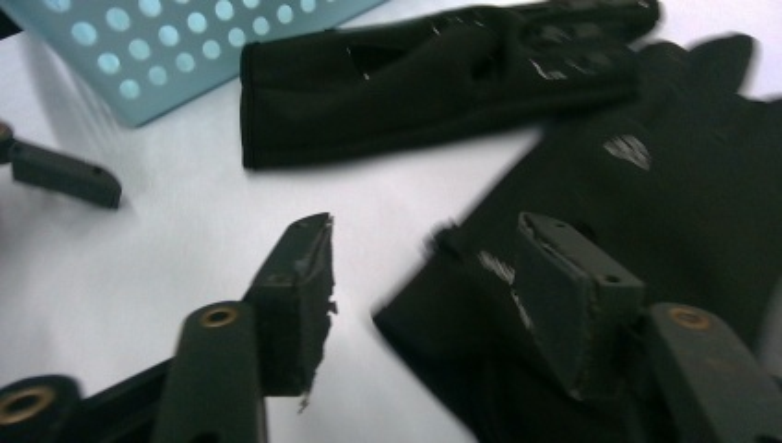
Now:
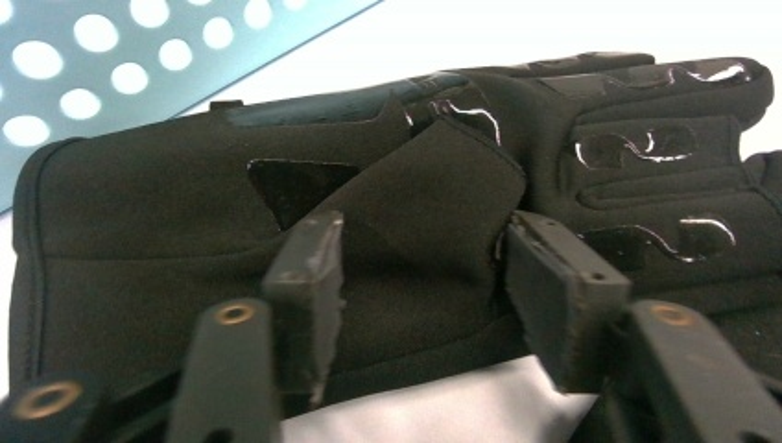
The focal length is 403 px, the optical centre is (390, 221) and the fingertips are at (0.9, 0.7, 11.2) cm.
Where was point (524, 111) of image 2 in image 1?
[503, 19]
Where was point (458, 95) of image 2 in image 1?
[464, 16]
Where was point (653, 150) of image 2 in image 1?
[576, 34]
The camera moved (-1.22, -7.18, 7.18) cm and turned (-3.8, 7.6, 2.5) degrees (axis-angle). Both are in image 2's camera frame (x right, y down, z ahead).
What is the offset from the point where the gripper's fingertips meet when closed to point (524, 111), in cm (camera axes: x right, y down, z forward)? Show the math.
In image 1: (503, 19)
Lens distortion: small
With the camera's turn undone = (503, 19) rotated by (3.8, -7.6, -2.5) degrees = (441, -13)
Shift in y = -13 - 111 = -124 px
Pixels from centre = -13 - 221 = -234 px
Depth = (focal length × move down - pixels from centre × move ahead) / shift = (403 × (-7.18) - (-234) × 7.18) / (-124) = (-2893.54 - (-1680.12)) / (-124) = -1213.42 / (-124) = 9.8 cm
Right of the camera = (x - centre x) × depth / focal length = (524 - 390) × 9.8 / 403 = 3.3 cm
Down from the camera = (y - centre y) × depth / focal length = (111 - 221) × 9.8 / 403 = -2.7 cm
From the fingertips = (right, down, depth) - fingertips = (3.3, -2.7, 9.8) - (0.9, 0.7, 11.2) = (2.4, -3.4, -1.4) cm
Between the fingers? no
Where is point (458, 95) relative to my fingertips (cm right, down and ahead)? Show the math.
In image 1: (464, 16)
Lens distortion: small
With the camera's turn undone = (464, 16) rotated by (3.8, -7.6, -2.5) degrees = (402, -18)
Shift in y = -18 - 95 = -113 px
Pixels from centre = -18 - 221 = -239 px
Depth = (focal length × move down - pixels from centre × move ahead) / shift = (403 × (-7.18) - (-239) × 7.18) / (-113) = (-2893.54 - (-1716.02)) / (-113) = -1177.52 / (-113) = 10.4 cm
Right of the camera = (x - centre x) × depth / focal length = (458 - 390) × 10.4 / 403 = 1.8 cm
Down from the camera = (y - centre y) × depth / focal length = (95 - 221) × 10.4 / 403 = -3.3 cm
From the fingertips = (right, down, depth) - fingertips = (1.8, -3.3, 10.4) - (0.9, 0.7, 11.2) = (0.9, -4.0, -0.8) cm
Between the fingers? no
